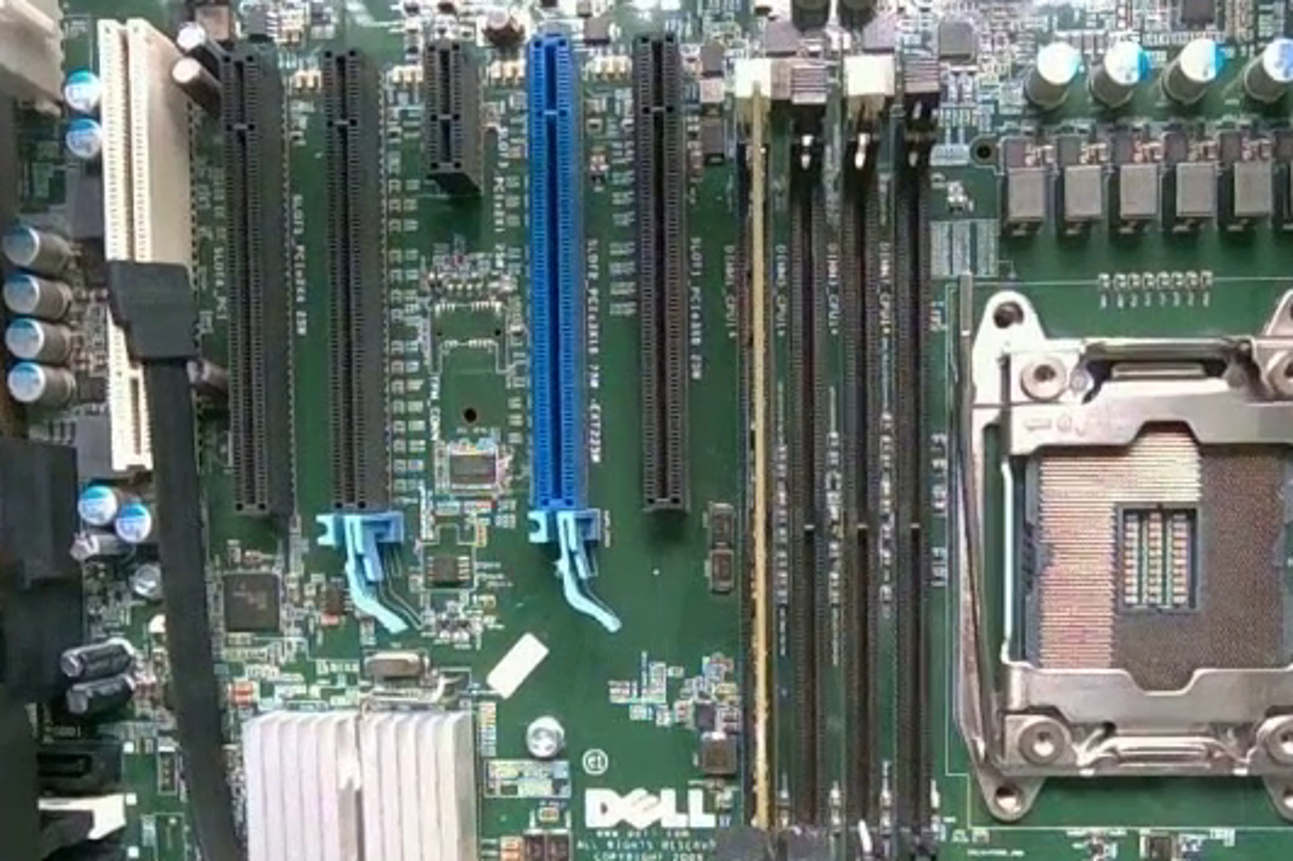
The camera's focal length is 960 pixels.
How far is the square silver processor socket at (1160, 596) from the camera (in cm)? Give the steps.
True span: about 8.3 cm
Endpoints: (1158, 338), (1162, 776)
Apparent span = sqrt((1162 - 1158)^2 + (776 - 338)^2) = 438 px
Depth = focal length * true span / apparent span = 960 * 8.3 / 438 = 18.2 cm
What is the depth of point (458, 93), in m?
0.18
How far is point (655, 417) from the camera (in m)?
0.19
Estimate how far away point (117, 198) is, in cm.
18.1
